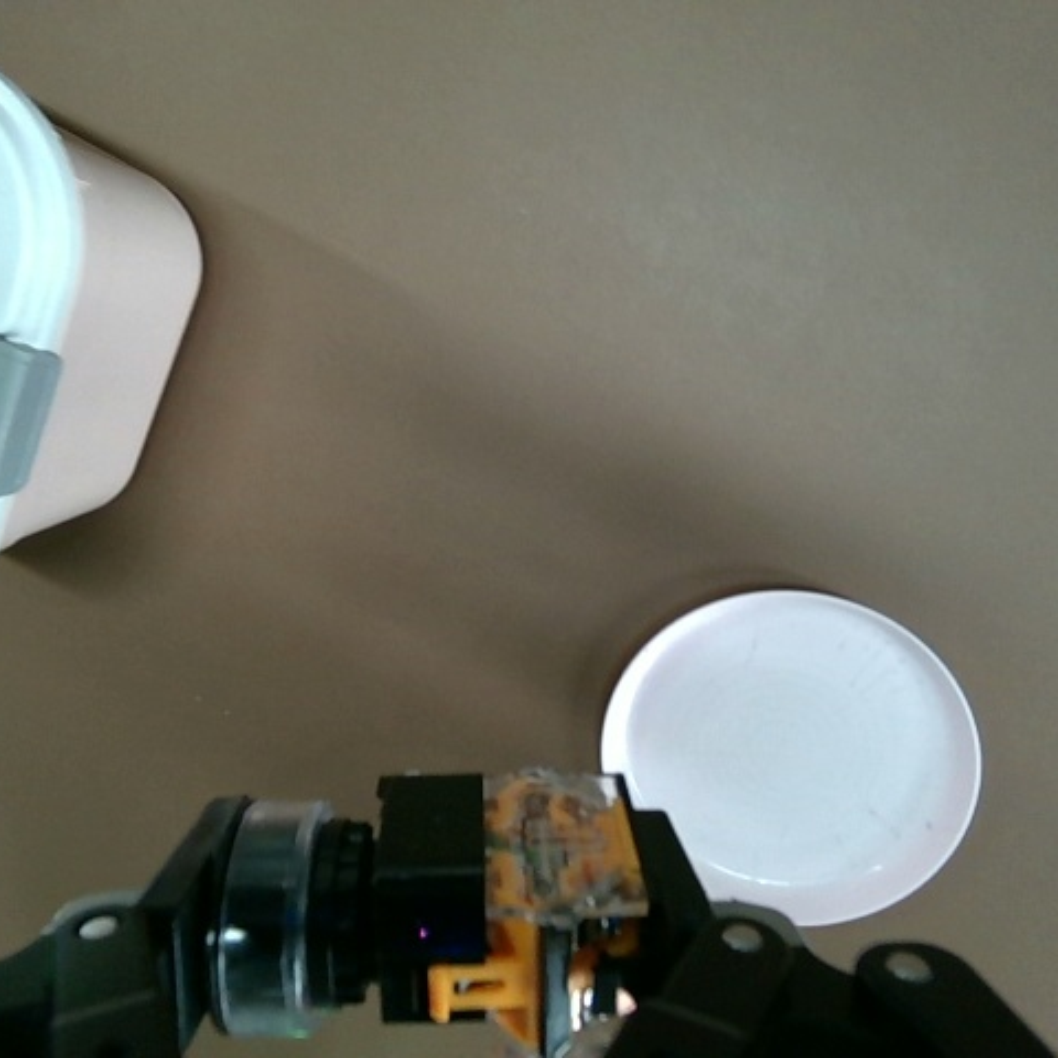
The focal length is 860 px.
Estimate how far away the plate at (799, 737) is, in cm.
44.3
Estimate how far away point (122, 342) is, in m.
0.408
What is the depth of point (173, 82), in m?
0.452
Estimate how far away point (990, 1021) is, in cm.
9.4
